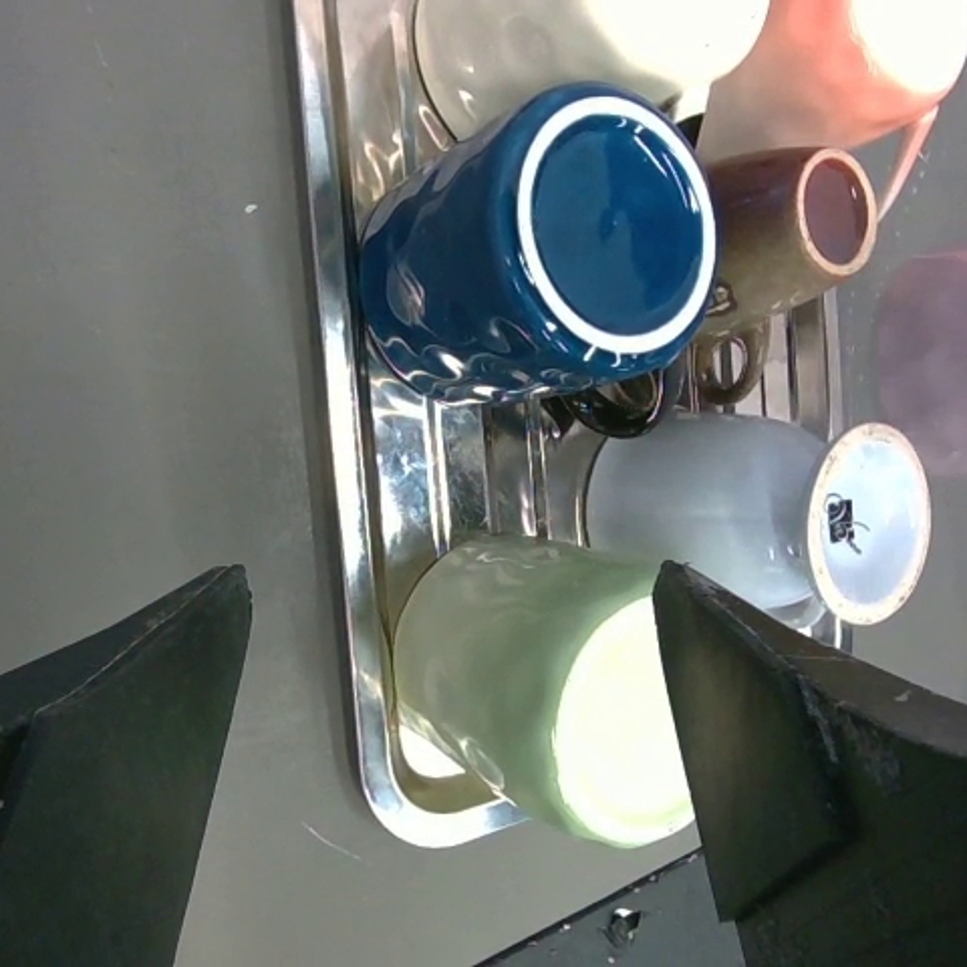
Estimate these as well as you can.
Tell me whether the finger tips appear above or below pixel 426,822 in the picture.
In the picture, the finger tips are above pixel 426,822.
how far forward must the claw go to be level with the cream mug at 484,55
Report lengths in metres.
Approximately 0.185m.
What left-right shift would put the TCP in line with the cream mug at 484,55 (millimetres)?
Something like 10mm to the right.
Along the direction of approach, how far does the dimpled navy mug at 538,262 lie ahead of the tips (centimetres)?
9.4cm from the fingertips.
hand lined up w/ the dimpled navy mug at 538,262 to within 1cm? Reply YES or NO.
NO.
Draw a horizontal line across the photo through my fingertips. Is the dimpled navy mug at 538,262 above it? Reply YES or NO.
YES.
